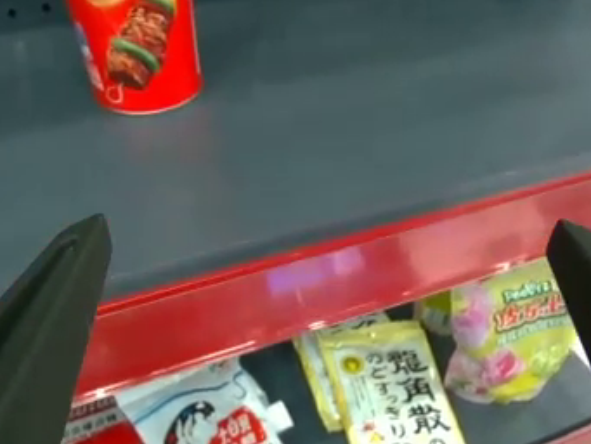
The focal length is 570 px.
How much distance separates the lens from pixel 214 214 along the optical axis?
27.0 centimetres

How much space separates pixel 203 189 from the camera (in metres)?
0.285

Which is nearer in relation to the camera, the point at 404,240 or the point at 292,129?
the point at 404,240

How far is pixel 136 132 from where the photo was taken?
32.9 centimetres

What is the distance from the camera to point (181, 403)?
59.5cm

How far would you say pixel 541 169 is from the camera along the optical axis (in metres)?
0.290

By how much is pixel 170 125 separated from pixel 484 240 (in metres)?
0.185

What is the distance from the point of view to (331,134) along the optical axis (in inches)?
12.63

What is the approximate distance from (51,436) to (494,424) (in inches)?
25.03

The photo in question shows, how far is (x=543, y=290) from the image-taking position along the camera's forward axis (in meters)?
0.581

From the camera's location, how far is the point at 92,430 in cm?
58.3

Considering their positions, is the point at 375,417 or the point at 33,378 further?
the point at 375,417

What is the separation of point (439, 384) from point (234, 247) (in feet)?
1.559

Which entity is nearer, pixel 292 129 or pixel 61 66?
pixel 292 129

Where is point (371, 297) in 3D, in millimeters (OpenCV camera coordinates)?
(37, 36, 270)

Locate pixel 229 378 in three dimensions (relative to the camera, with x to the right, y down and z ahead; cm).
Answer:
(-7.3, 17.5, 61.9)

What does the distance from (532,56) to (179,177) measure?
0.834 feet

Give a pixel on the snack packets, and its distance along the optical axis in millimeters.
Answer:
(394,401), 625 millimeters
